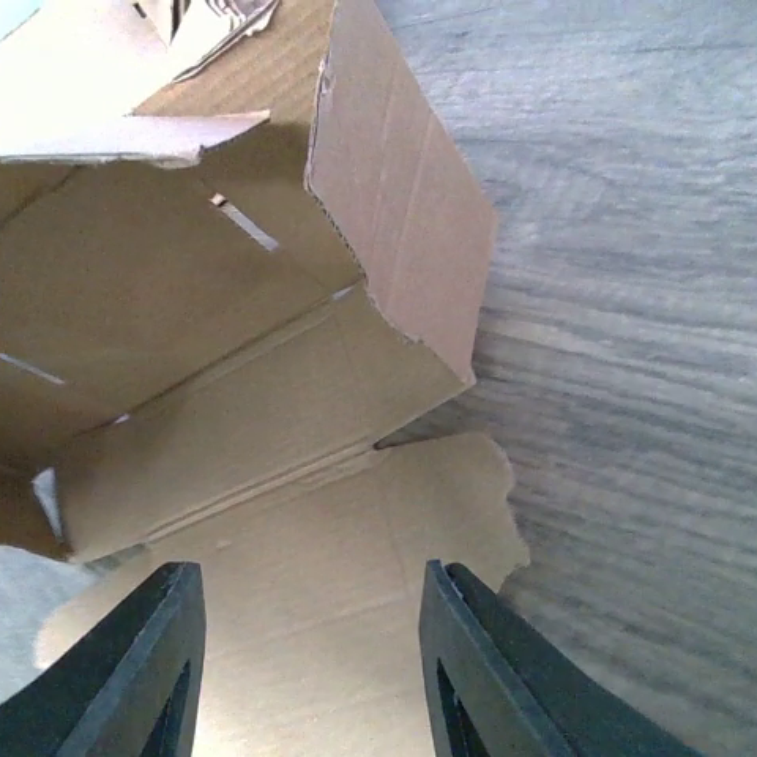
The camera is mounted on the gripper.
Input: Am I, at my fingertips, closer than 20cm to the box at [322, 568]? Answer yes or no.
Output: Yes.
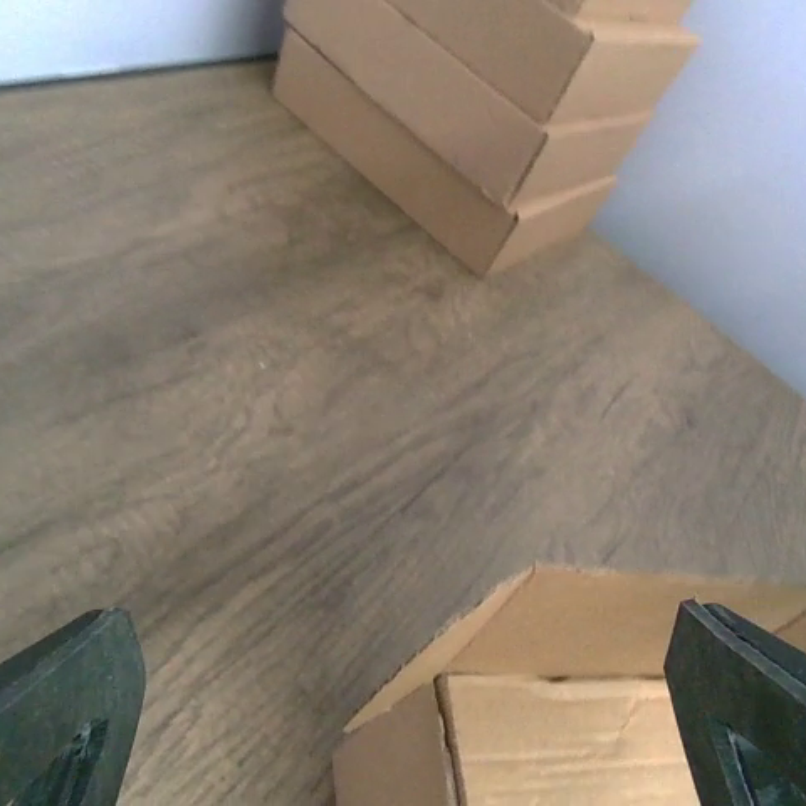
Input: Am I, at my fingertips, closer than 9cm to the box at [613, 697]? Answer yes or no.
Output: No.
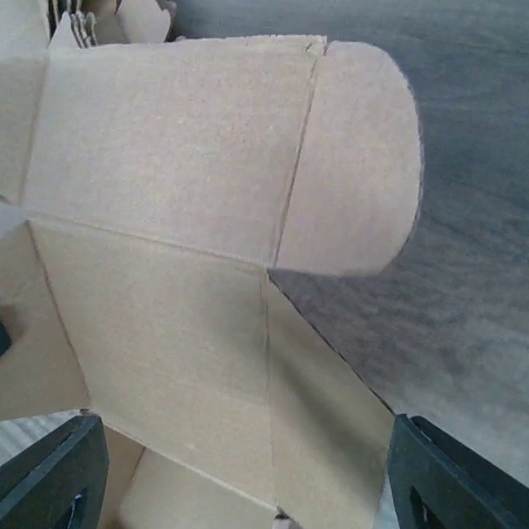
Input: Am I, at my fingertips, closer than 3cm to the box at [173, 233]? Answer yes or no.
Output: No.
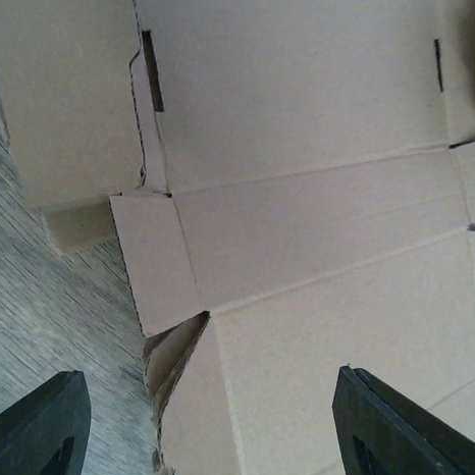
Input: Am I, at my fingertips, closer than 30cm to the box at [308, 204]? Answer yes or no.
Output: Yes.
